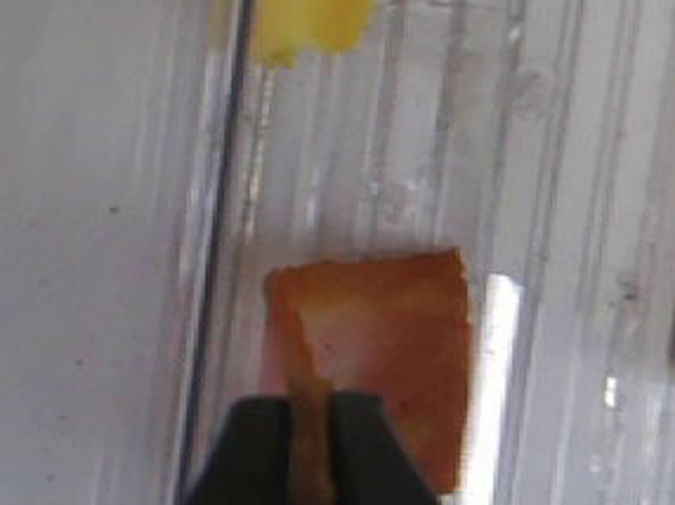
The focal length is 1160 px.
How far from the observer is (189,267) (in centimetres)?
19.2

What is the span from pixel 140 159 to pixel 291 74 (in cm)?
2.9

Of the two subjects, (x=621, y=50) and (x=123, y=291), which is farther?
(x=621, y=50)

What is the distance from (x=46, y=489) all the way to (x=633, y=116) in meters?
0.121

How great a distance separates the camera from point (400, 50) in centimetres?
19.7

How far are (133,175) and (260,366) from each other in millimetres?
39

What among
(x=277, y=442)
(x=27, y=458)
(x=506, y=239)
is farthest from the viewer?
(x=506, y=239)

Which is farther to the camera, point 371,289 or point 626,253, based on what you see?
point 626,253

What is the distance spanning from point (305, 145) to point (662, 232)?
7.1 centimetres

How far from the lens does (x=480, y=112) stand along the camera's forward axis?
8.01 inches

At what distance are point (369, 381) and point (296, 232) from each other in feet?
0.090

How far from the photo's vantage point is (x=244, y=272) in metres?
0.194

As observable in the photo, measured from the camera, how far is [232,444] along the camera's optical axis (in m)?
0.106

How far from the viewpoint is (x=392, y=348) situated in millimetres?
195

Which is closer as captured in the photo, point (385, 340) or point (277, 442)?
point (277, 442)

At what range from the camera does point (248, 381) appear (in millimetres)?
198

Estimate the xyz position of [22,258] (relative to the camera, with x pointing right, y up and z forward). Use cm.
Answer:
(-5.0, -0.1, 18.3)

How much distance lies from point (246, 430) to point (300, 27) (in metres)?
0.041

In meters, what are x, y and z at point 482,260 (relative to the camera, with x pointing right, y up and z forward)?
(0.026, -0.001, 0.208)

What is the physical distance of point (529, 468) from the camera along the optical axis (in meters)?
0.218

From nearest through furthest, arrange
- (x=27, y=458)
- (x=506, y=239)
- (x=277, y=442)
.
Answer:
1. (x=277, y=442)
2. (x=27, y=458)
3. (x=506, y=239)

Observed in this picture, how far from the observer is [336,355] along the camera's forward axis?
0.629 feet

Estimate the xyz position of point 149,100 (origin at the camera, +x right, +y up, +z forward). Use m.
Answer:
(-0.030, 0.025, 0.185)
